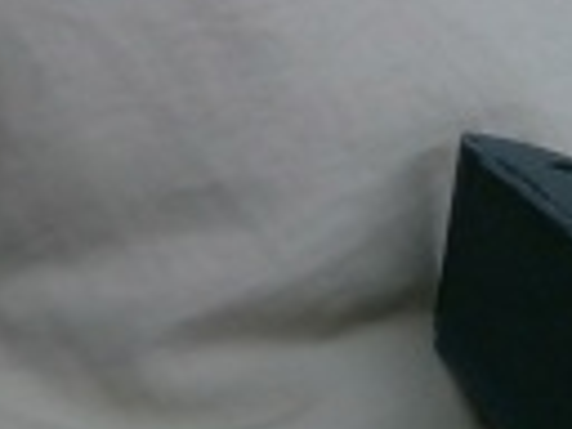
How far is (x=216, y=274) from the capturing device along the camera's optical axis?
0.096 meters

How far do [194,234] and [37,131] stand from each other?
0.061ft

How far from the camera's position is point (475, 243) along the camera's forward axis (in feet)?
0.313

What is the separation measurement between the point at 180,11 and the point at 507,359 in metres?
0.045

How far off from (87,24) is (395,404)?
48 millimetres

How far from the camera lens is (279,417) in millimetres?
95

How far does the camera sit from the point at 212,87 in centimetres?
9.9

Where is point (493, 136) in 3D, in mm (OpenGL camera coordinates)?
(19, 8, -100)

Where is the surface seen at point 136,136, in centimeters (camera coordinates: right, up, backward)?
(-1.5, 0.8, -9.6)

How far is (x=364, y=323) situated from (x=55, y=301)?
0.101 feet

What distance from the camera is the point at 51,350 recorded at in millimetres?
93

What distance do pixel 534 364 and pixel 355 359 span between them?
18 millimetres

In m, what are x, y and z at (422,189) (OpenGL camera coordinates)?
(0.013, 0.003, -0.105)

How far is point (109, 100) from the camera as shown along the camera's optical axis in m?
0.096

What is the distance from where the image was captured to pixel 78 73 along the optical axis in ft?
0.314

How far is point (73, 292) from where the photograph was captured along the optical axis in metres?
0.094

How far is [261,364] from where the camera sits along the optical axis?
0.097 meters
